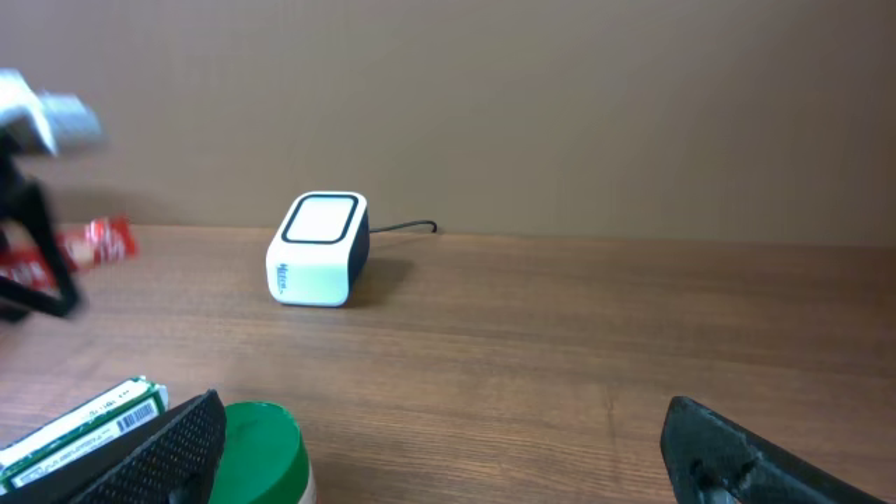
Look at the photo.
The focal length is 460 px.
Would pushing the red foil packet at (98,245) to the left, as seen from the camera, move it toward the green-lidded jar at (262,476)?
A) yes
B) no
B
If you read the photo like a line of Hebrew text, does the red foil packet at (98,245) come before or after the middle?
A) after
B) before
A
